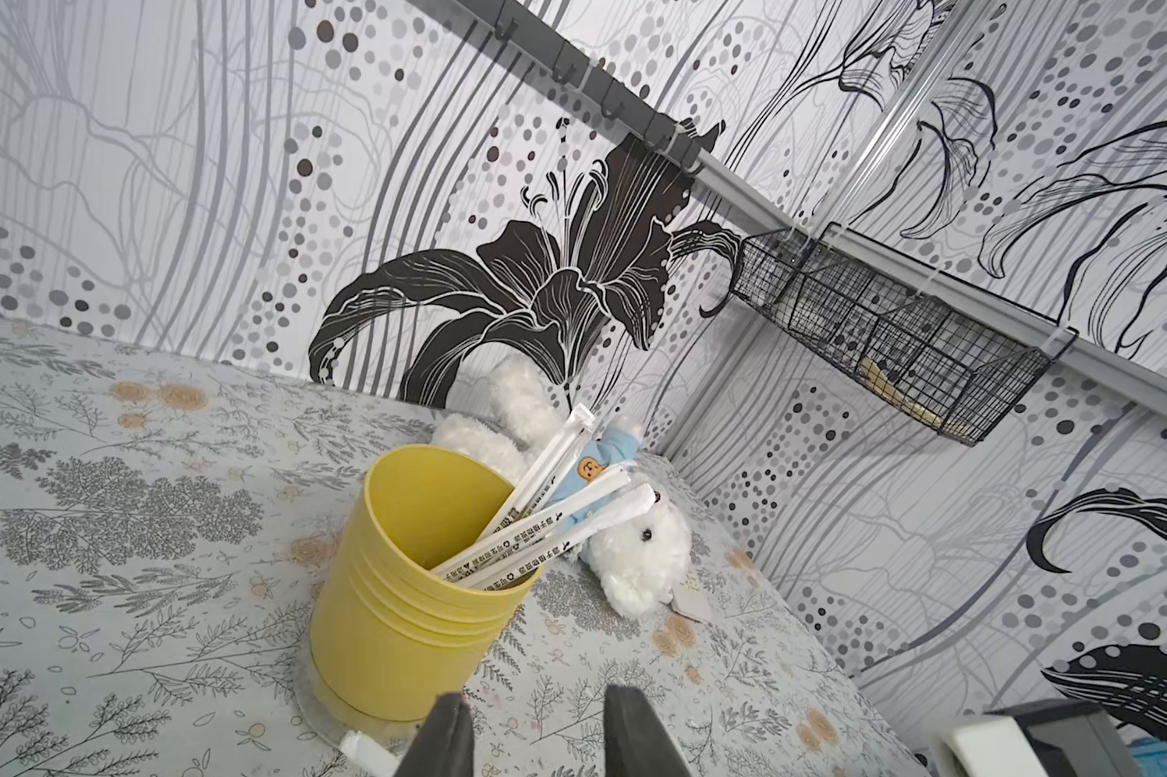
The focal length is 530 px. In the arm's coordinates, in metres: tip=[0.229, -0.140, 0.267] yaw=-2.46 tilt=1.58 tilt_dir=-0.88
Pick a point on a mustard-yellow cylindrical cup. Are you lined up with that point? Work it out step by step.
Mustard-yellow cylindrical cup: pixel (406, 632)
Where the gripper would land if lowered straight down: below the picture
Offset right in the picture: about 0.004 m
Offset up in the picture: about 0.137 m
Picture right, in the arm's axes = (cos(yaw), sin(yaw)) = (cos(-2.46), sin(-2.46)) = (-0.777, -0.630)
Picture up, in the arm's axes = (-sin(yaw), cos(yaw)) = (0.630, -0.777)
Move = offset right * picture right + offset up * picture up = 0.004 * (-0.777, -0.630) + 0.137 * (0.630, -0.777) = (0.083, -0.109) m
New position = tip + move = (0.229, -0.140) + (0.083, -0.109) = (0.312, -0.249) m
Length of the move = sqrt(0.083^2 + (-0.109)^2) = 0.137 m
Lined up (within 0.02 m)? 0.137 >= 0.02, so no
